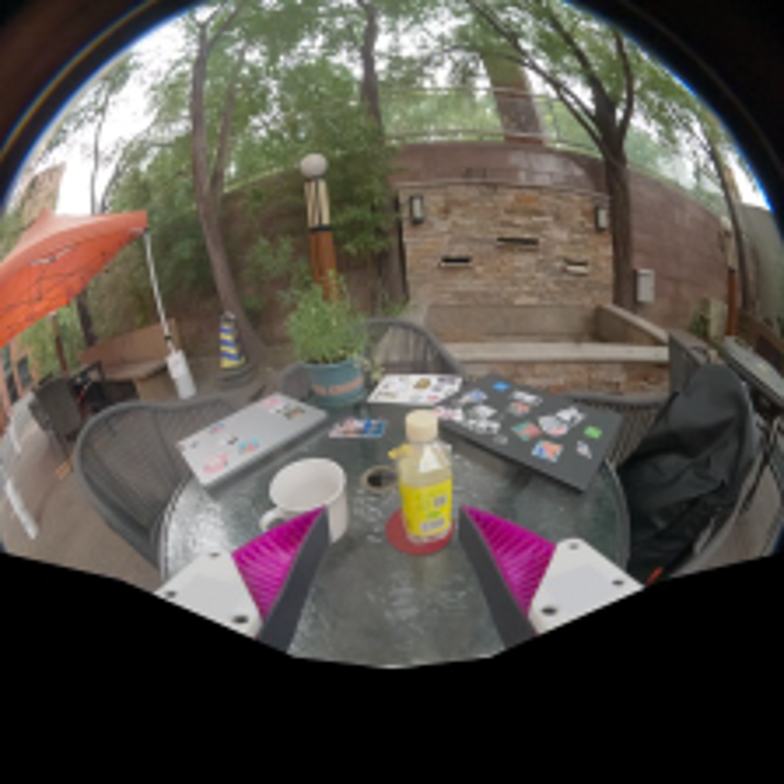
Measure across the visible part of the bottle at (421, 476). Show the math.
Real size ≈ 5.0 cm
Edge pixels: (400, 476), (449, 476)
Apparent size = 449 - 400 = 49 px
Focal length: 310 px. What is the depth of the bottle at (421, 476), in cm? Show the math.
Depth = focal length * real size / apparent size = 310 * 5.0 / 49 = 31.6 cm
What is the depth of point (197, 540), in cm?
35.1
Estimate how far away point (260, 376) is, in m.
2.954
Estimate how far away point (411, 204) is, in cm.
256.4
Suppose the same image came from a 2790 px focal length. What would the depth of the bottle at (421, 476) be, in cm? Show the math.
Depth = focal length * real size / apparent size = 2790 * 5.0 / 49 = 284.7 cm
